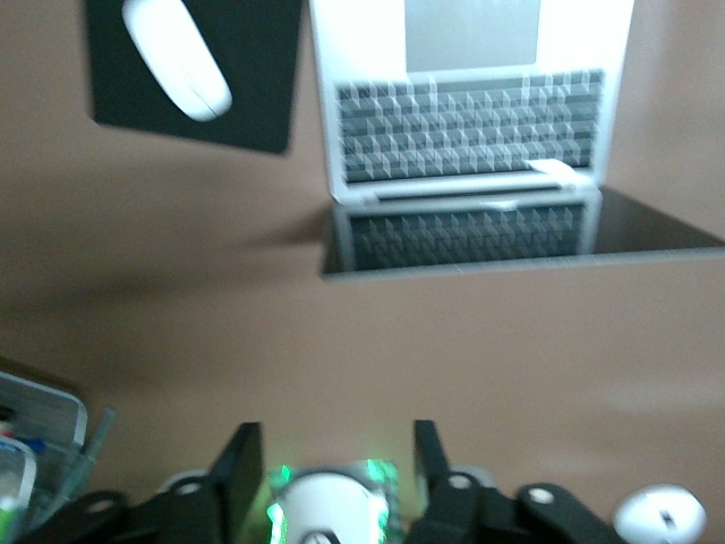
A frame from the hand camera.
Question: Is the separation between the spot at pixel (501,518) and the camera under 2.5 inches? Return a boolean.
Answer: false

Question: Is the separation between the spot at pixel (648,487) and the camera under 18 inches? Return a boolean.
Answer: false

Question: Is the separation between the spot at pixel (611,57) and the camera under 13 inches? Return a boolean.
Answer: false

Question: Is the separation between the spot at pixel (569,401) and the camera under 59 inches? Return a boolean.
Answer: true

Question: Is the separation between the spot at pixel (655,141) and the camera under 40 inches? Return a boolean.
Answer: true

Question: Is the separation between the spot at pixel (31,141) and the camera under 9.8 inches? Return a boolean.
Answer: false

